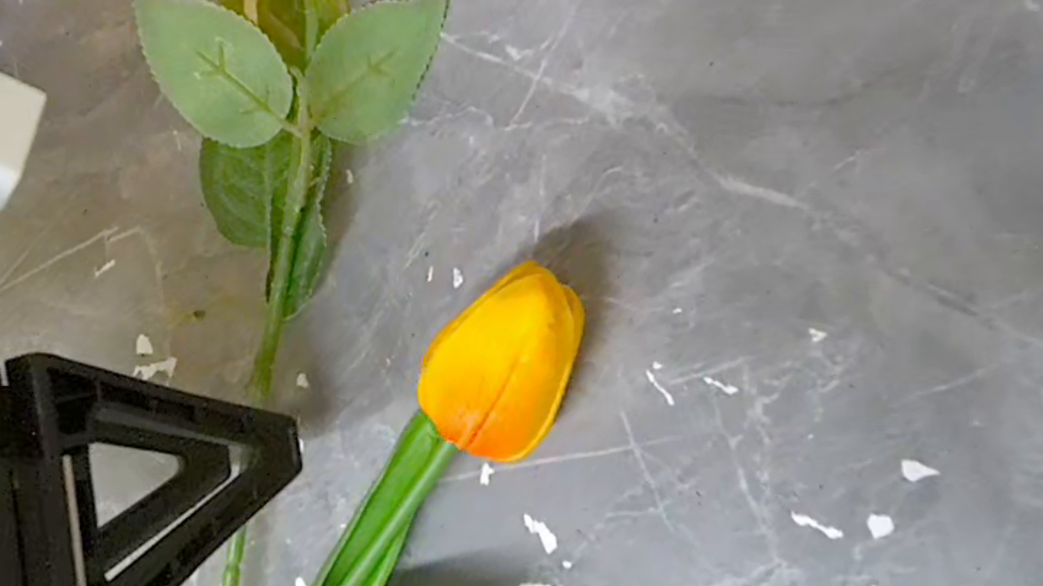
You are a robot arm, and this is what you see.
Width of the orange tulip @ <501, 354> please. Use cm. 3.1
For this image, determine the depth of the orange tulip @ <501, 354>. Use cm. 22.8
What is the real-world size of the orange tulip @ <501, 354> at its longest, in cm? 4.4
